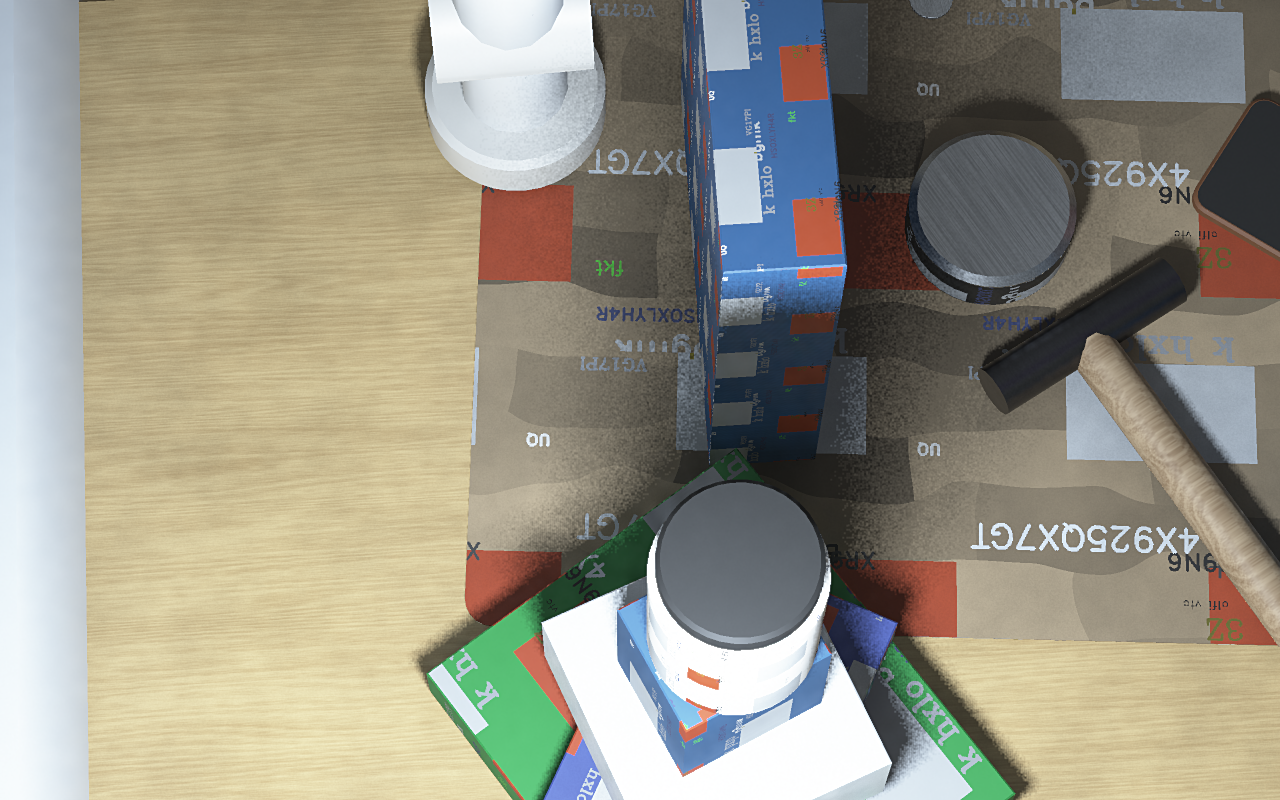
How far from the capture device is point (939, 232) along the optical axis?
176.7 cm

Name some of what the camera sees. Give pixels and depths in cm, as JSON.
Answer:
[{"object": "jar", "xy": [736, 596], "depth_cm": 139.6}, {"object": "hammer", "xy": [1143, 419], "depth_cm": 174.7}]

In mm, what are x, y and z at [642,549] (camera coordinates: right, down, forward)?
(1, 73, 1711)

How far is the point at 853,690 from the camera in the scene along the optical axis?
1598 mm

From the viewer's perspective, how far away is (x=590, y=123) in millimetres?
1787

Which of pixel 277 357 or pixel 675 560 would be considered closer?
pixel 675 560

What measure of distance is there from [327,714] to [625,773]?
20.3 centimetres

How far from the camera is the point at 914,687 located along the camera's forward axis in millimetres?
1689

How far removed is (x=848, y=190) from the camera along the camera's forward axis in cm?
181.2

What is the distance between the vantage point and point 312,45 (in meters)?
1.838

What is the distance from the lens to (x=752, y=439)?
1.727 meters

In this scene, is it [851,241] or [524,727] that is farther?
[851,241]

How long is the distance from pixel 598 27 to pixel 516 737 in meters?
0.392

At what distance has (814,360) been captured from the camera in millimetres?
1620

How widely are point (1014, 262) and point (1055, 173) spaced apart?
5.3 cm

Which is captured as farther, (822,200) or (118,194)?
(118,194)

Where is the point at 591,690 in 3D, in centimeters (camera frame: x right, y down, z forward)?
(-2.2, 13.2, 159.7)

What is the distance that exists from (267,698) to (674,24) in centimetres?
41.4
